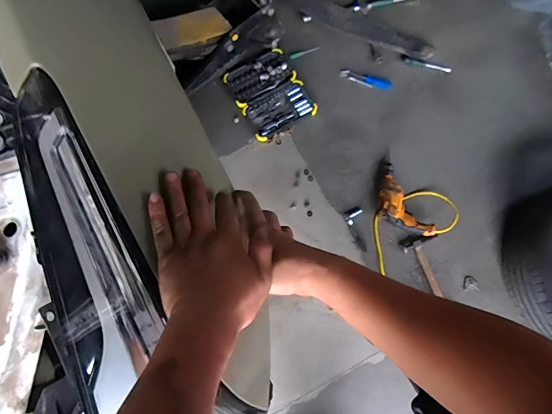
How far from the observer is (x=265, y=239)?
1.303ft

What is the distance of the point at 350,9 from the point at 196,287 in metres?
1.50

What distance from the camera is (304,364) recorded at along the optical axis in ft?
4.11

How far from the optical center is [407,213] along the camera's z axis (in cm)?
124.4

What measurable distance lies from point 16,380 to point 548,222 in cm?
130.1

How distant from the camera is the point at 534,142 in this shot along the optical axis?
138.3cm

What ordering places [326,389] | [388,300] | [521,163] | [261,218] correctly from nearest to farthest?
[388,300]
[261,218]
[326,389]
[521,163]

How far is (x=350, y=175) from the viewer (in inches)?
53.44

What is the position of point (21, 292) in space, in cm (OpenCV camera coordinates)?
(-25.9, 8.7, 37.6)

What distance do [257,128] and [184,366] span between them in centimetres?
120.7

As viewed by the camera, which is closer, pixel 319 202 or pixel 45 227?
pixel 45 227

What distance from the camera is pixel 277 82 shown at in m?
1.45

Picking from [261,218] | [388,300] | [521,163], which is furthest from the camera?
[521,163]

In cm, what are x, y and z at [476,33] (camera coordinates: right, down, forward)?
(79.1, -68.6, 145.7)

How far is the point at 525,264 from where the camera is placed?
3.594 feet

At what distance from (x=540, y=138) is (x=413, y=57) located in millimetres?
556

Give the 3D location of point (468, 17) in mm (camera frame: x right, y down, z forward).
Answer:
(783, -772, 1501)

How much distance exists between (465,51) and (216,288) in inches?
61.07

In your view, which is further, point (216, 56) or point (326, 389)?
point (216, 56)

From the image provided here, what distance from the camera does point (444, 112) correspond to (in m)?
1.46

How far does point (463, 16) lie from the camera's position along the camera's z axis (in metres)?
1.50

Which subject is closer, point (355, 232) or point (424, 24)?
point (355, 232)

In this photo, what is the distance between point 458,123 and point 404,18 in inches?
19.24
